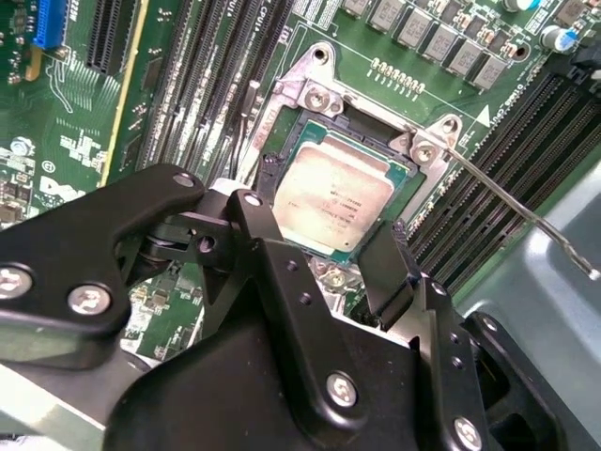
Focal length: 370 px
Query: depth check: the thin locking lever at (x=513, y=203) vs the cpu at (x=333, y=197), which is farther
Result: the cpu
Query: Check which of the surface at (x=244, y=280) and the surface at (x=267, y=57) is farther from the camera.
Result: the surface at (x=267, y=57)
Query: What's the extra depth of the surface at (x=127, y=39) beyond the surface at (x=161, y=174)? No need to be exact. Write numbers in words.
Result: two centimetres
Query: If I drew a straight line from the cpu at (x=333, y=197) to the thin locking lever at (x=513, y=203), how long would it be? No need to be exact. Write numbers in words.
Result: six centimetres
Query: Please tell me whether the surface at (x=502, y=113) or the surface at (x=237, y=252) is farther from the camera.
Result: the surface at (x=502, y=113)
Query: I want to know how far the surface at (x=563, y=18) is from the camera. No need to be exact. Write numbers in words.
Result: twelve centimetres
